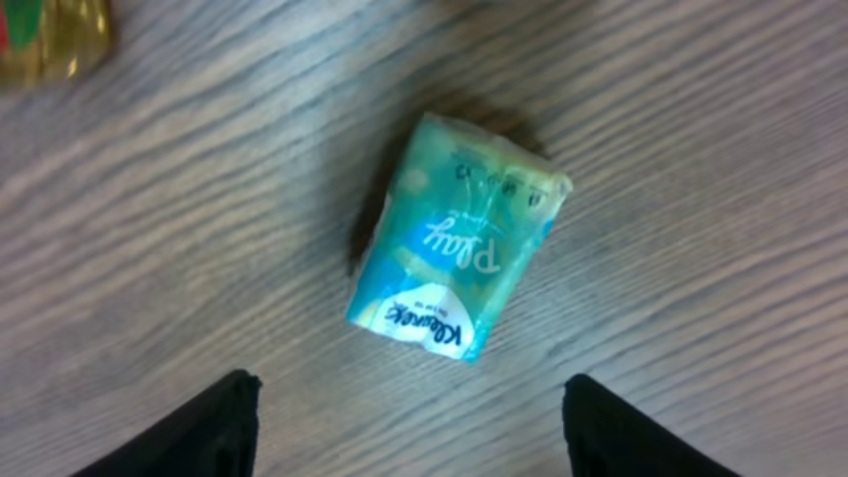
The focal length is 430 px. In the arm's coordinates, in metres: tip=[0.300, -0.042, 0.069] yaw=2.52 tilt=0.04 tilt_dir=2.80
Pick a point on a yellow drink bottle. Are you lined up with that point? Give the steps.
Yellow drink bottle: at (53, 32)
Going straight down, the gripper lands at: (414, 283)
Error right in the picture ~ -0.110 m
Error up in the picture ~ 0.073 m
Picture right, in the arm's axes = (cos(yaw), sin(yaw)) = (cos(2.52), sin(2.52)) = (-0.813, 0.582)
Picture up, in the arm's axes = (-sin(yaw), cos(yaw)) = (-0.582, -0.813)
Move = error right * picture right + error up * picture up = -0.110 * (-0.813, 0.582) + 0.073 * (-0.582, -0.813) = (0.047, -0.123) m
New position = tip + move = (0.300, -0.042) + (0.047, -0.123) = (0.347, -0.165) m
Length of the move = sqrt(0.047**2 + (-0.123)**2) = 0.132 m
Lined up (within 0.02 m)? 0.132 >= 0.02, so no
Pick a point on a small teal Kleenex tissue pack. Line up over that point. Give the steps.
Small teal Kleenex tissue pack: at (457, 252)
Going straight down, the gripper lands at: (414, 283)
Error right in the picture ~ 0.013 m
Error up in the picture ~ 0.011 m
Picture right, in the arm's axes = (cos(yaw), sin(yaw)) = (cos(2.52), sin(2.52)) = (-0.813, 0.582)
Picture up, in the arm's axes = (-sin(yaw), cos(yaw)) = (-0.582, -0.813)
Move = error right * picture right + error up * picture up = 0.013 * (-0.813, 0.582) + 0.011 * (-0.582, -0.813) = (-0.017, -0.001) m
New position = tip + move = (0.300, -0.042) + (-0.017, -0.001) = (0.283, -0.043) m
Length of the move = sqrt((-0.017)**2 + (-0.001)**2) = 0.017 m
Lined up before the move (within 0.02 m)? 0.017 < 0.02, so yes
